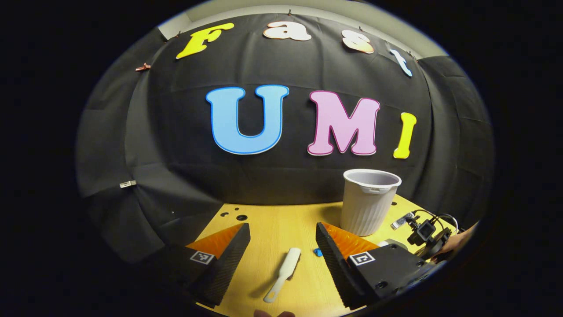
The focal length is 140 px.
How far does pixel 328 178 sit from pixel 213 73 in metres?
0.672

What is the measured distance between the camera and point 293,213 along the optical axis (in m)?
0.553

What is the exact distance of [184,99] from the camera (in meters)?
0.417

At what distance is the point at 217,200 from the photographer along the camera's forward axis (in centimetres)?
57.6

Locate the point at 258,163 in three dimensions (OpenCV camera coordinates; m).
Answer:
(-0.085, 0.009, 0.517)

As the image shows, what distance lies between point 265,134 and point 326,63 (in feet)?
1.377

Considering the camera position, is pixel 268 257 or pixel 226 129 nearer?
pixel 268 257

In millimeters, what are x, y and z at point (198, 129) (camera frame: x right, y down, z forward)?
(-312, -133, 451)

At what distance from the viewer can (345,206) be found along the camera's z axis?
41.7 cm

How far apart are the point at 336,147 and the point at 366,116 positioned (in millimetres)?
206

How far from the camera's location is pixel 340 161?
53.6 centimetres

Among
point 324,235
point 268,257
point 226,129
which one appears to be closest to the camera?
point 324,235

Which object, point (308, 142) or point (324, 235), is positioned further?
point (308, 142)

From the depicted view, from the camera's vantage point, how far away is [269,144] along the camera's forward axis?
0.482 meters

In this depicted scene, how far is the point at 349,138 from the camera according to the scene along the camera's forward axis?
0.502m

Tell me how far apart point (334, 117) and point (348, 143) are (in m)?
0.131

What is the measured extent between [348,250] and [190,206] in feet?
2.215

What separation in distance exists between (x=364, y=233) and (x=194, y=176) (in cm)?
69.5

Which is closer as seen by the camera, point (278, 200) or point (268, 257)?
point (268, 257)

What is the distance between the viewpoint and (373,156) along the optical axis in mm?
540

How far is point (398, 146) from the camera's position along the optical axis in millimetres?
526

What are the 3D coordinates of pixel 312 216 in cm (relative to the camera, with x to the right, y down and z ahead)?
(12.8, 25.8, 52.8)

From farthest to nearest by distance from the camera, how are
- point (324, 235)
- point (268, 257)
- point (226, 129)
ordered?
point (226, 129)
point (268, 257)
point (324, 235)
